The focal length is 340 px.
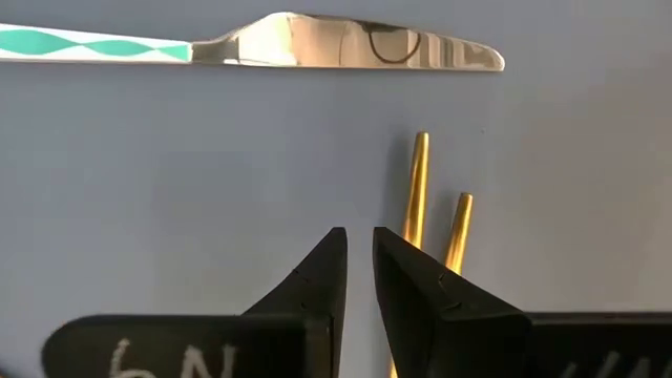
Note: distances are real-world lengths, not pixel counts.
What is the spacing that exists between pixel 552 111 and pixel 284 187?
0.344 ft

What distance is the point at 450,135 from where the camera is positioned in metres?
0.127

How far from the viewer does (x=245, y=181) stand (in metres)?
0.129

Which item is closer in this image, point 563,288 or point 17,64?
point 17,64

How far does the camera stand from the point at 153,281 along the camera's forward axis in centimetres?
13.7

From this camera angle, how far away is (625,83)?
0.408 ft

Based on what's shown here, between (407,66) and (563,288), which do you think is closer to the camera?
(407,66)

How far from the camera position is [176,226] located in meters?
0.132

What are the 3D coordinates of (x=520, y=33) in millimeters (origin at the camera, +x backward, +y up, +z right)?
(-120, 55, 66)

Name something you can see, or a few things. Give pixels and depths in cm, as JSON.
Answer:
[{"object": "knife", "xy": [347, 44], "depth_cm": 11.9}, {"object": "dark mat", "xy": [158, 189], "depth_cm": 12.9}]

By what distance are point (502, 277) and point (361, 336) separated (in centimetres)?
6.4

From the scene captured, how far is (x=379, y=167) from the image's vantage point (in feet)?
0.424

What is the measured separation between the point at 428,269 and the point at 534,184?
8.2cm

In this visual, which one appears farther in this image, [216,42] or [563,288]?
[563,288]

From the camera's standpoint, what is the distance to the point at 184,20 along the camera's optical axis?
0.117 metres

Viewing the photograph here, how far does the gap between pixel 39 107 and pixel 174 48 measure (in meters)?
0.056

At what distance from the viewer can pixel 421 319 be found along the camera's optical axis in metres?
0.068

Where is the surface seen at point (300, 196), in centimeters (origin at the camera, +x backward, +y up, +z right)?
(-13.1, -0.4, -1.3)
